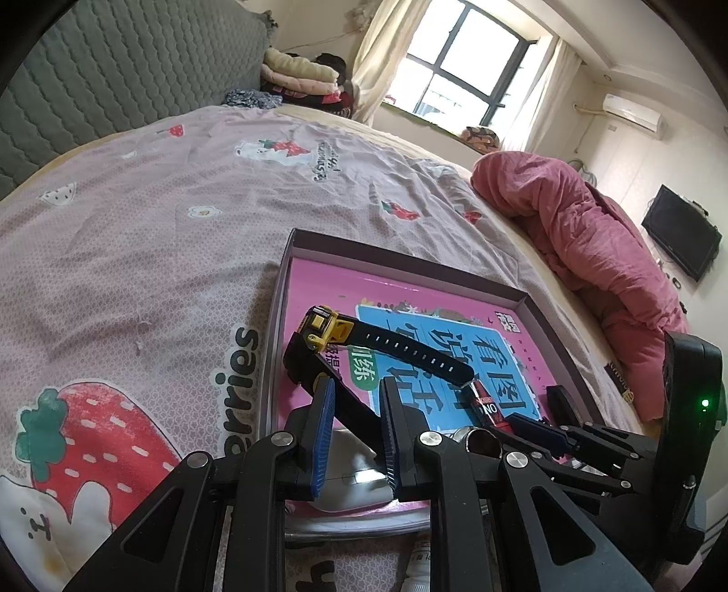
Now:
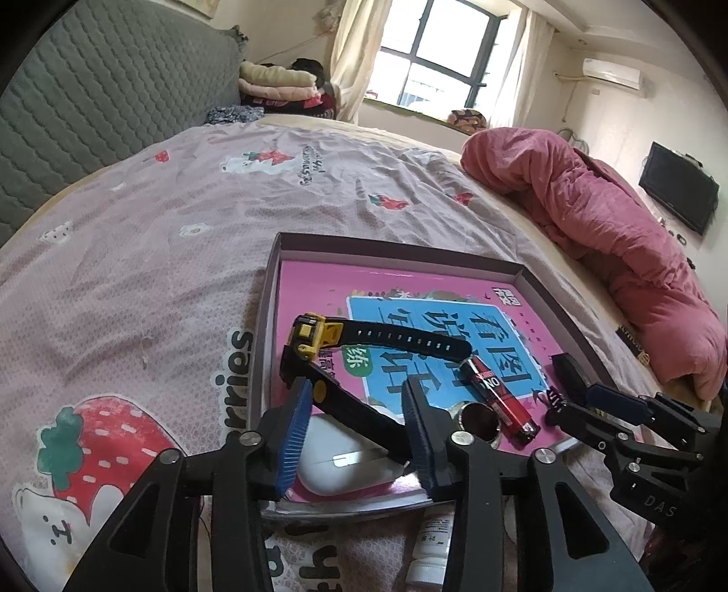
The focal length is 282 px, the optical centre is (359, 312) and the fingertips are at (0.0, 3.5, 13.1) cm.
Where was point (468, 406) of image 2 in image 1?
[474, 432]
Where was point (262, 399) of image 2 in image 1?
[268, 403]
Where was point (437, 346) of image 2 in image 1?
[440, 365]
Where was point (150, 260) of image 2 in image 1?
[154, 238]
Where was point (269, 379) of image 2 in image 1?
[274, 383]
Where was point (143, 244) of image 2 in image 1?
[148, 220]
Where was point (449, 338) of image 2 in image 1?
[453, 359]
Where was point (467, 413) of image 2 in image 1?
[473, 439]
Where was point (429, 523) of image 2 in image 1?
[424, 543]
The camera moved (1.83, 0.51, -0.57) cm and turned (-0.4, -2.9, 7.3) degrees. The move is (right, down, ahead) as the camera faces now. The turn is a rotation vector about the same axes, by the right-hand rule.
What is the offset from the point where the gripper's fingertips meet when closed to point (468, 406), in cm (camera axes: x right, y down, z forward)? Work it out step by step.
Match in image 1: (474, 432)
Lens distortion: too large to triangulate
Depth by eye ≈ 13.7 cm
Right of the camera ≈ 5.8 cm
Down from the camera ≈ 5.0 cm
From the fingertips = (right, down, depth) - fingertips = (5.8, 5.0, 13.7) - (0.0, 3.5, 13.1) = (5.8, 1.5, 0.6) cm
Between the fingers? no
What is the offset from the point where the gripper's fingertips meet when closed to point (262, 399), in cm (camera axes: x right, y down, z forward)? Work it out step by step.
Match in image 1: (268, 403)
Lens distortion: small
With the camera's turn undone = (268, 403) rotated by (0.4, 2.9, -7.3) degrees = (296, 409)
Parallax in x = 296 - 262 = 34 px
Pixels from centre = 296 - 359 = -63 px
Depth = (focal length × move right - pixels from centre × move ahead) / parallax = (282 × 1.83 - (-63) × (-0.57)) / 34 = (516.06 - 35.91) / 34 = 480.15 / 34 = 14.1 cm
Right of the camera ≈ -5.2 cm
Down from the camera ≈ 4.7 cm
From the fingertips = (right, down, depth) - fingertips = (-5.2, 4.7, 14.1) - (0.0, 3.5, 13.1) = (-5.2, 1.2, 1.0) cm
Between the fingers? no
